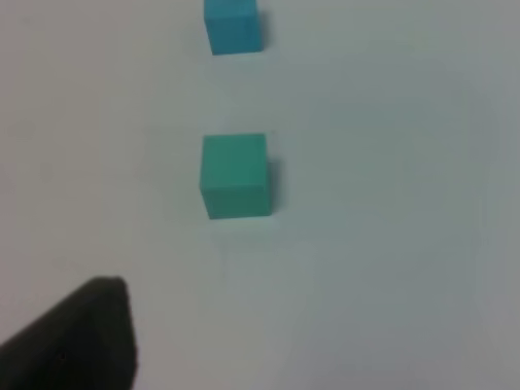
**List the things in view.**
Green block, blue block, pale surface, blurry dark gripper part

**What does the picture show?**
A teal-green block and a blue block sit on a pale surface, with a blurry dark shape at the lower left edge.

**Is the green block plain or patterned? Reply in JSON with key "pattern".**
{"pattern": "plain"}

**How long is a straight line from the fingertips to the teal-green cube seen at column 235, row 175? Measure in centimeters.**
27.1

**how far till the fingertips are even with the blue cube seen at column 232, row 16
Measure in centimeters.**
37.7

